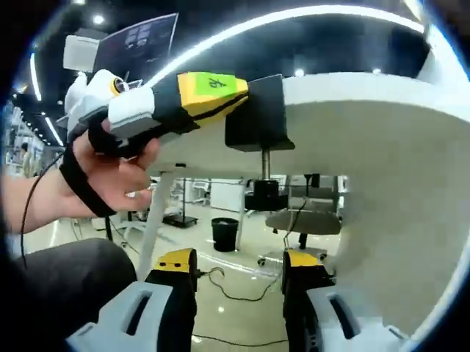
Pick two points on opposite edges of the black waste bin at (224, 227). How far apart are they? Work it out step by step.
Physical span ≈ 19.8 cm
Edge pixels: (213, 235), (236, 235)
Span in the image = 236 - 213 = 23 px
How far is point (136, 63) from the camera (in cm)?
52.5
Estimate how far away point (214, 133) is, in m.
0.179
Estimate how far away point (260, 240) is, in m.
1.528
